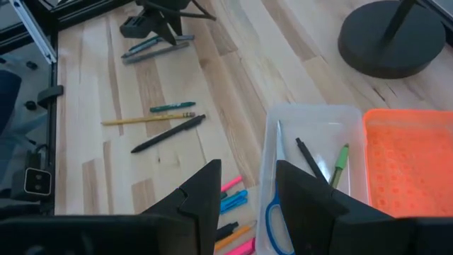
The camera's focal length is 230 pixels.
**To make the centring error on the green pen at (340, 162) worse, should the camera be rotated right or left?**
left

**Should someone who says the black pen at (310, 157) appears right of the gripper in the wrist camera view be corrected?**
no

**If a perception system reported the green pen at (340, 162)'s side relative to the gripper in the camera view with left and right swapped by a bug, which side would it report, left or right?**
left

